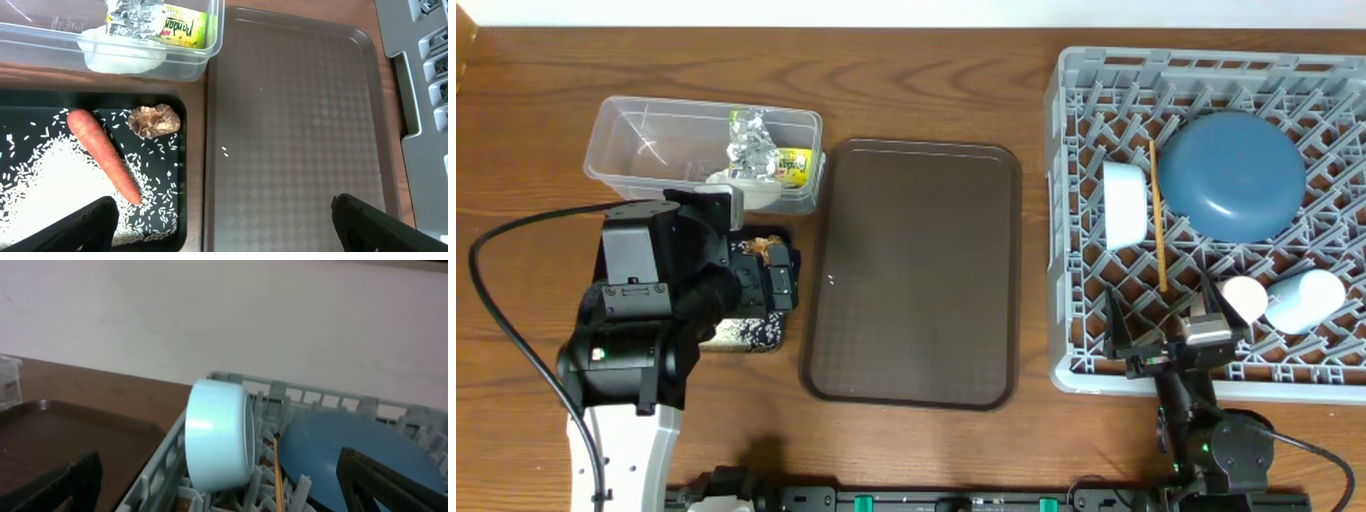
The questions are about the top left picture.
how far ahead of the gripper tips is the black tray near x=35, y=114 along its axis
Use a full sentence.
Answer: Along where the gripper points, the separation between its tips and the black tray near x=35, y=114 is 18.4 cm.
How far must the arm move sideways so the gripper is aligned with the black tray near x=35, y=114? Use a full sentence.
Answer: Laterally, the black tray near x=35, y=114 lies away from the gripper tips by 23.5 cm to the left.
